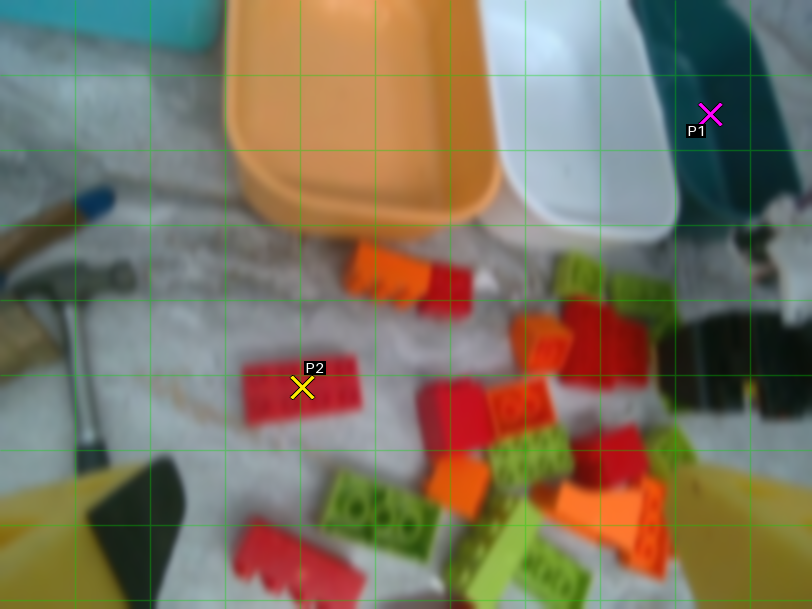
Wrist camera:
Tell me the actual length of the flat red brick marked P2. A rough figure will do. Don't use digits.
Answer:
Six centimetres.
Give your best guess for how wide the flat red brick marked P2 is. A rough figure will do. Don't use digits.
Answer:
Three centimetres.
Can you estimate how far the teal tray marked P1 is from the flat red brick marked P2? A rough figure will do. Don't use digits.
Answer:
Fifty-one centimetres.
